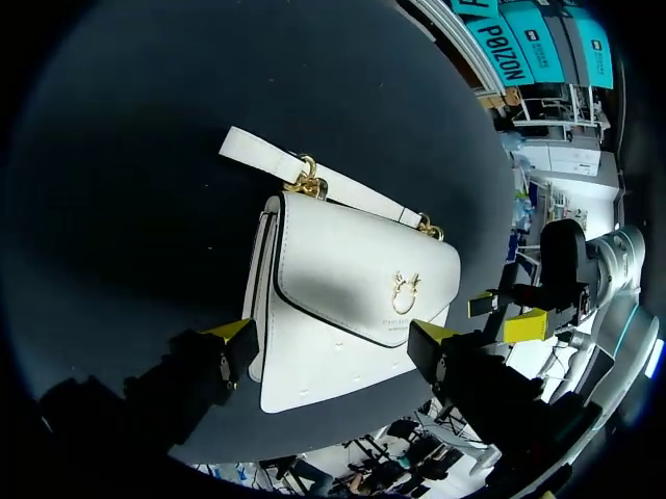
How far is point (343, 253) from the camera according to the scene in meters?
0.13

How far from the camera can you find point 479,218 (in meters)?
0.34

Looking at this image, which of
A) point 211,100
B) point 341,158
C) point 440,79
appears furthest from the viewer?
point 440,79

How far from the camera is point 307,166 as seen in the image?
12.6 centimetres

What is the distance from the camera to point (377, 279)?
0.471ft

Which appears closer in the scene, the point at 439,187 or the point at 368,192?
the point at 368,192

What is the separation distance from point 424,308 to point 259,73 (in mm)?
240

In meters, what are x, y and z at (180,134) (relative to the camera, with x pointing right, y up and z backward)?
(-0.102, 0.076, -0.107)

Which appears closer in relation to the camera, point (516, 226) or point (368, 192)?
point (368, 192)

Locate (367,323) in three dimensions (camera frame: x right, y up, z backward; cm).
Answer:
(2.4, -5.1, -14.0)

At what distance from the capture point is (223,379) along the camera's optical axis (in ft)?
0.21

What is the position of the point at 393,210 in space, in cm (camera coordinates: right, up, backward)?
(6.2, 3.8, -21.3)

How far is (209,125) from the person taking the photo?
0.12 m

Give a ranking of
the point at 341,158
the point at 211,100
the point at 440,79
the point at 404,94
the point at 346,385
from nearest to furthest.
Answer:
the point at 211,100 → the point at 346,385 → the point at 341,158 → the point at 404,94 → the point at 440,79

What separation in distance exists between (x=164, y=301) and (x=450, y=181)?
1.140 feet

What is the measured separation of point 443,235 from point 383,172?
0.462ft

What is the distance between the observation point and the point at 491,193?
37.5 cm

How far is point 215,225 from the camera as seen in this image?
134 millimetres

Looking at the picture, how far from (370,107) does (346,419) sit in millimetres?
393

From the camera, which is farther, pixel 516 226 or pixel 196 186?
pixel 516 226

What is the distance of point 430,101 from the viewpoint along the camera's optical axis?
0.751 feet

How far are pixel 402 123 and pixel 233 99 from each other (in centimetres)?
17.4

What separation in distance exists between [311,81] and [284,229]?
0.14 meters
